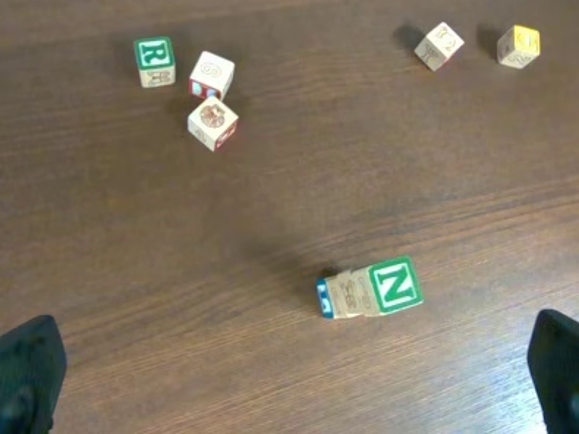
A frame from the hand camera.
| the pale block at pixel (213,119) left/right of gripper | left |
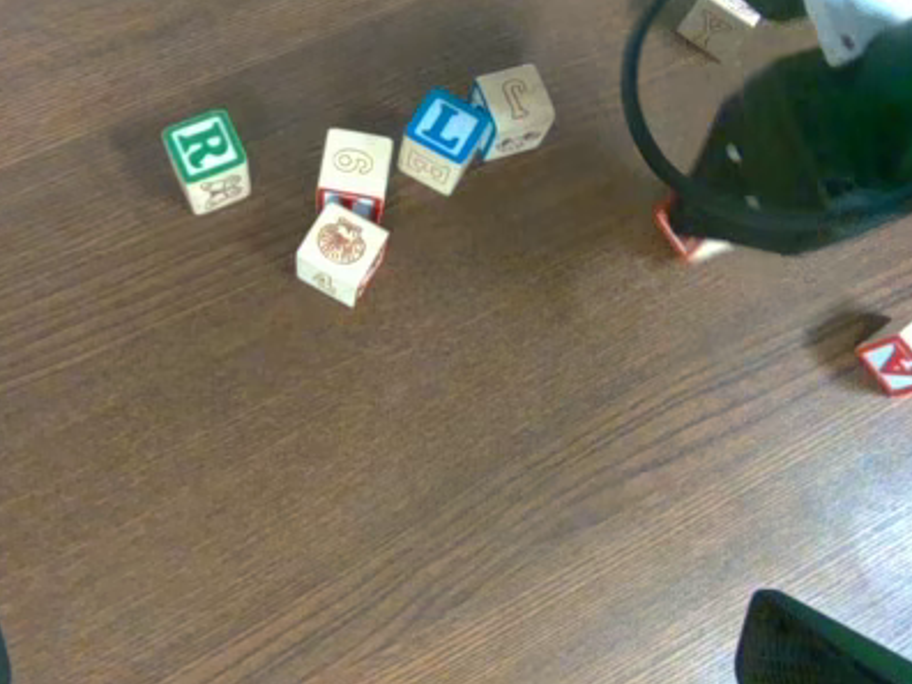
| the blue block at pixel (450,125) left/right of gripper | right |
